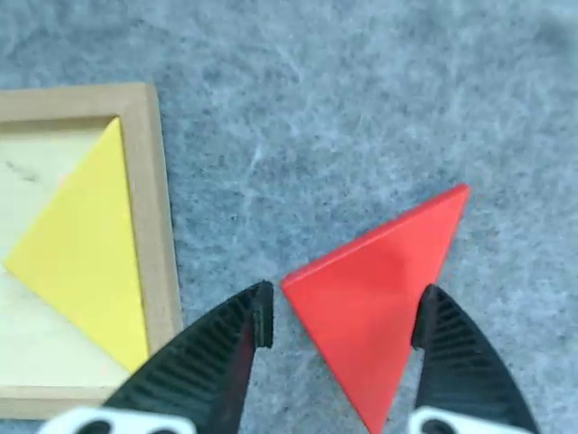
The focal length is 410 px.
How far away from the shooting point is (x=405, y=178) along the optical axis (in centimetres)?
13.2

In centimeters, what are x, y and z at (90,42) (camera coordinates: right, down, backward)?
(-6.8, -5.7, -13.3)

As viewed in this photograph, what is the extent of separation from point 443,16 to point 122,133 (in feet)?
0.34

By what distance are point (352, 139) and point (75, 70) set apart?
0.09 meters

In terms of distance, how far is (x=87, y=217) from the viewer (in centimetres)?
13.5

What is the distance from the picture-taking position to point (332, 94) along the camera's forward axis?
0.13 metres

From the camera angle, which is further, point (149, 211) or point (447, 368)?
point (149, 211)

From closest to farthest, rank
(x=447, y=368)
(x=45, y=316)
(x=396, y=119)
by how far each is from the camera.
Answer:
1. (x=447, y=368)
2. (x=396, y=119)
3. (x=45, y=316)

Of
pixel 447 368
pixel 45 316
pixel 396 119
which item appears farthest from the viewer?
pixel 45 316

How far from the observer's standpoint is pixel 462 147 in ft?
0.42

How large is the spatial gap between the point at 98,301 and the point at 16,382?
0.06m

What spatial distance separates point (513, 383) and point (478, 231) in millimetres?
61

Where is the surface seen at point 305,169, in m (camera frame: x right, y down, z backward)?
(0.002, -0.016, -0.135)

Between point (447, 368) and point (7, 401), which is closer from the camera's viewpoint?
point (447, 368)

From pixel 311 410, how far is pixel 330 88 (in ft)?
0.38

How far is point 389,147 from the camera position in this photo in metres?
0.13

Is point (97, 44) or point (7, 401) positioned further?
point (7, 401)

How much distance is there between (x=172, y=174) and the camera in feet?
0.46

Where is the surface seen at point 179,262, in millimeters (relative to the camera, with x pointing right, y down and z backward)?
(-43, 16, -145)

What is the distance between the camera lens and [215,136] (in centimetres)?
13.5

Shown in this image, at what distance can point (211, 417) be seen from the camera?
0.248 feet

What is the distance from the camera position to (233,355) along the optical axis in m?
0.09
